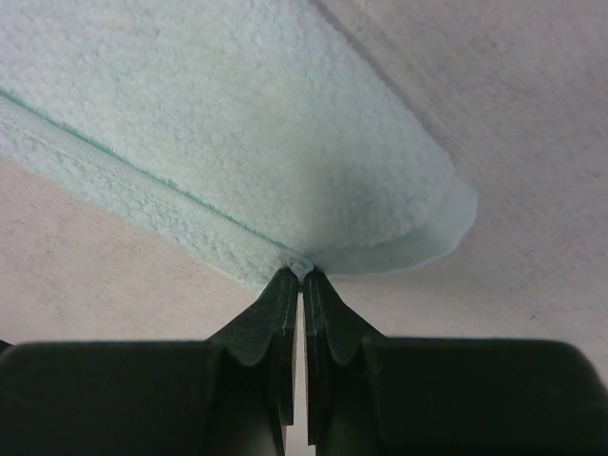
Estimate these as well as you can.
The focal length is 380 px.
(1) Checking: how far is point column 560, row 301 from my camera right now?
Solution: around 0.139 meters
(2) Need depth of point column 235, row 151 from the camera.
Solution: around 0.122 meters
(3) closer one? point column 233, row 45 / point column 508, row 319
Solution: point column 233, row 45
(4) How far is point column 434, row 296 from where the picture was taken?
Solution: around 0.150 meters
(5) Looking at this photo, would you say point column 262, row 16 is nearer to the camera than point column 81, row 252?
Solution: yes
